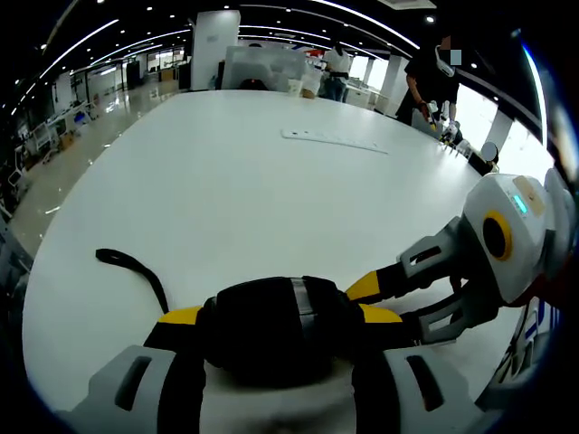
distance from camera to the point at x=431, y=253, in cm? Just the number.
12
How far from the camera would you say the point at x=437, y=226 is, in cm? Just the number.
28
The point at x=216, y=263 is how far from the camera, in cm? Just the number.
18
